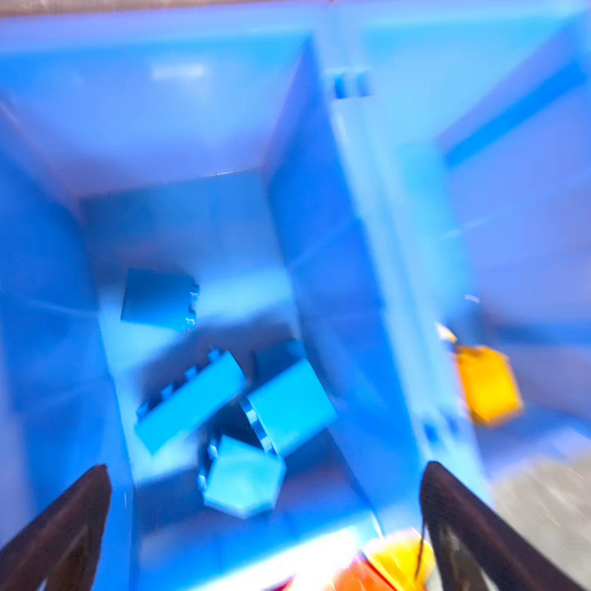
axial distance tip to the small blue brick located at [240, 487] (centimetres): 5.7
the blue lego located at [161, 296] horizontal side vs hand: left
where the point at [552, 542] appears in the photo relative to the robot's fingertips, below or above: below
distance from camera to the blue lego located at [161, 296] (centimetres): 20.3
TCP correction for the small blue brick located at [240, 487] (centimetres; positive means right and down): [-1.4, 8.7]
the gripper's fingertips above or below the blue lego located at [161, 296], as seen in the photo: below
